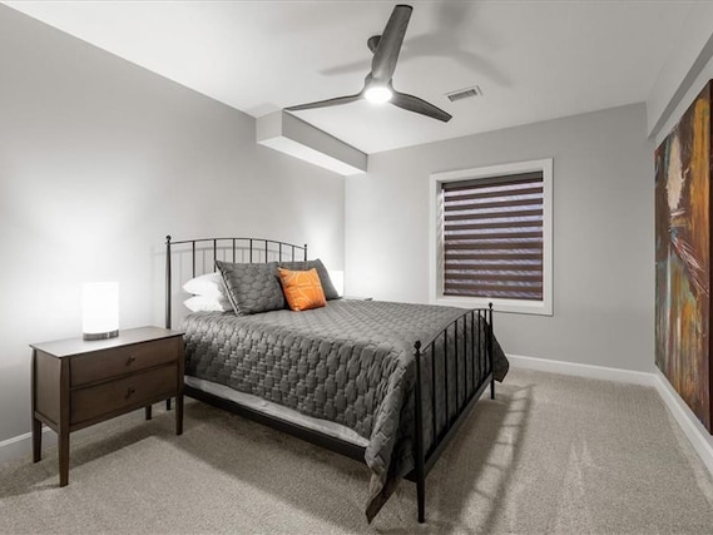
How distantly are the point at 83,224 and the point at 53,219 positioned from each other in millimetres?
164

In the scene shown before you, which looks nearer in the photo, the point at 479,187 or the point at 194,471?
the point at 194,471

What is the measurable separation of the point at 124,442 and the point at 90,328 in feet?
2.48

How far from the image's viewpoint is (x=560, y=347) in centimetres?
367

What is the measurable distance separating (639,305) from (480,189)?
1.96 metres

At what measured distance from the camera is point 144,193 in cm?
285

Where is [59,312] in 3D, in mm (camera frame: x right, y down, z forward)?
(-1890, 288, 2400)

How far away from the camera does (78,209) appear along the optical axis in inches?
97.7

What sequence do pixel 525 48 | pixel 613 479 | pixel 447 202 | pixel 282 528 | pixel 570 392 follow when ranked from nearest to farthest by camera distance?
pixel 282 528
pixel 613 479
pixel 525 48
pixel 570 392
pixel 447 202

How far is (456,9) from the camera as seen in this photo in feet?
7.04

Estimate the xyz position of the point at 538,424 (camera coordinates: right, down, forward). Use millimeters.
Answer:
(1268, 1090, 2519)

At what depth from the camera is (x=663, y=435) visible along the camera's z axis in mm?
2325

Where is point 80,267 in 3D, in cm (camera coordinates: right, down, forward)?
(-183, 0, 250)

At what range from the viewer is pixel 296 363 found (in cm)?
202

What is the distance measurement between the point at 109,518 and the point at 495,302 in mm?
3667

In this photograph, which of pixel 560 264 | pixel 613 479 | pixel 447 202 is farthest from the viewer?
pixel 447 202

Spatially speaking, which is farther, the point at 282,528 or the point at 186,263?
the point at 186,263

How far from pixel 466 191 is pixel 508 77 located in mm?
1591

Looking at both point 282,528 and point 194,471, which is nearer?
point 282,528

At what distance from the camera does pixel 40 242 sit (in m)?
2.32

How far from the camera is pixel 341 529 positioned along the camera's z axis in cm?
157

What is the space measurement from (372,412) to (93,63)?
9.55 feet

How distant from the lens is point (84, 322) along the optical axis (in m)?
2.22
